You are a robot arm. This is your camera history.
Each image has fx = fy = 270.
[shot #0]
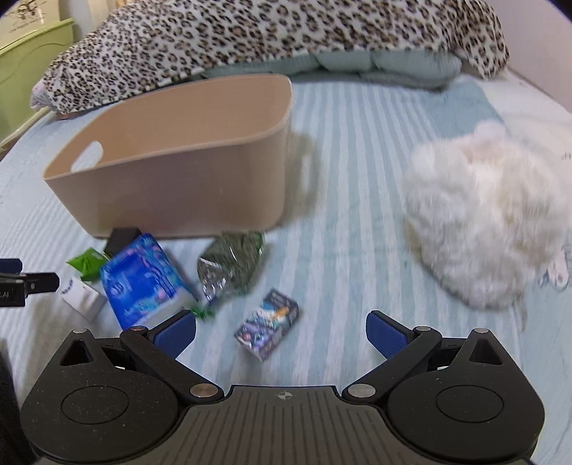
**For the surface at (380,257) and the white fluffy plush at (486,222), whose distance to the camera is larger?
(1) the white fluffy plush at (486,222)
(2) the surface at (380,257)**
2

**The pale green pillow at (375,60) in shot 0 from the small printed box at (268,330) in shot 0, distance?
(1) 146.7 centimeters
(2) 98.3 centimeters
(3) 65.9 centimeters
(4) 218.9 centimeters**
3

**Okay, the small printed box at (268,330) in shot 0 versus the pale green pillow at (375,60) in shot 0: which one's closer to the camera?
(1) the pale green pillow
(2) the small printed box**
2

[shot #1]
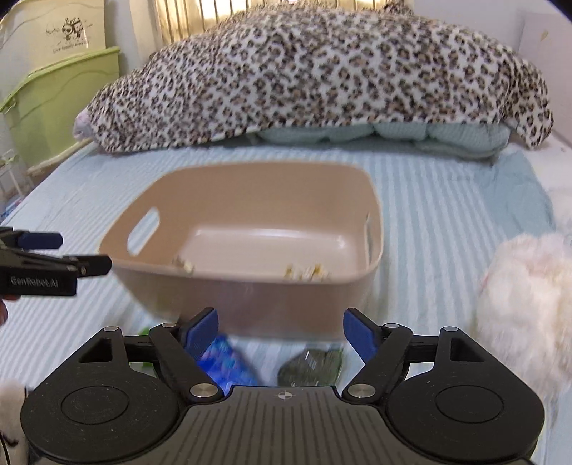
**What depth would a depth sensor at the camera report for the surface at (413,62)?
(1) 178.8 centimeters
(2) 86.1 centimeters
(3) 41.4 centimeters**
3

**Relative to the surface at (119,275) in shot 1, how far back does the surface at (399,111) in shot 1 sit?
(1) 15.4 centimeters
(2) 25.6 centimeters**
2

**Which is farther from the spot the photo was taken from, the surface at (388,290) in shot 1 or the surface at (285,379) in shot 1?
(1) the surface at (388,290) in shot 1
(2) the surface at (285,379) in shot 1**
1

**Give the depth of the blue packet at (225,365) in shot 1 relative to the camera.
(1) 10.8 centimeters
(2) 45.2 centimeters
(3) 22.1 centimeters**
3

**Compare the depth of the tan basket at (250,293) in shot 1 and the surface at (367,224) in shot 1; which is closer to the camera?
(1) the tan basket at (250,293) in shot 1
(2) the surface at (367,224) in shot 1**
1

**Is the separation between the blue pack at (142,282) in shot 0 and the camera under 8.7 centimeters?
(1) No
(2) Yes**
1

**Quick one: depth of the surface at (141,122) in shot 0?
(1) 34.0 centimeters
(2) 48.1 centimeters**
1

